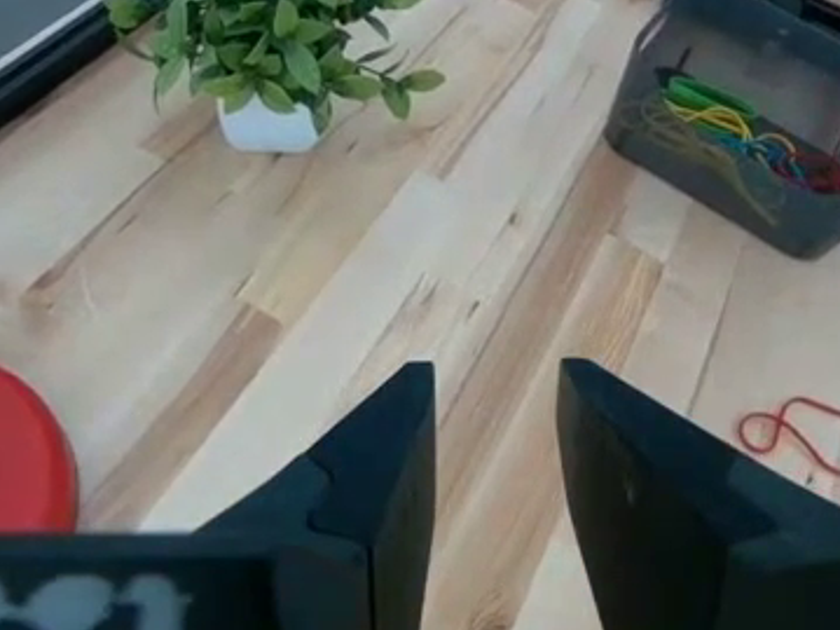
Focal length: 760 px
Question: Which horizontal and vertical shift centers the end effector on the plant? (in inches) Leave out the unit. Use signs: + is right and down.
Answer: (-4.0, -1.8)

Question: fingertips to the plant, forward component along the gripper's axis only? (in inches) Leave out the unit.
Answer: 12.1

